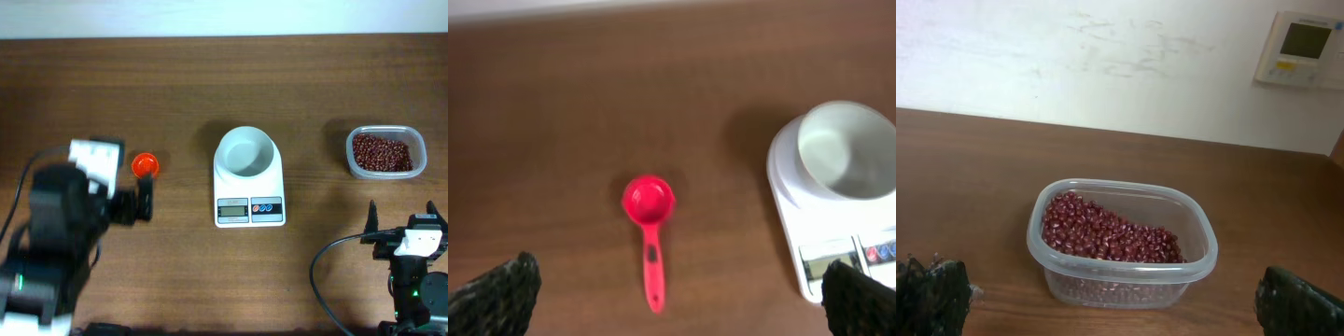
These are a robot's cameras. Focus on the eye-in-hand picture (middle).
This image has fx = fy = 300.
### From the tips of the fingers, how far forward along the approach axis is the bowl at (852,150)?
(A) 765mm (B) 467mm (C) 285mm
C

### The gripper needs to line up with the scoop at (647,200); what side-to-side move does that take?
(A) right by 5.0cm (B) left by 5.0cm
B

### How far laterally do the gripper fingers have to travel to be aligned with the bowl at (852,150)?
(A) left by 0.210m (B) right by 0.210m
B

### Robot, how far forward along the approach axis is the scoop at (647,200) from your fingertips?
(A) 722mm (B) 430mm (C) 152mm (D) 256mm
D

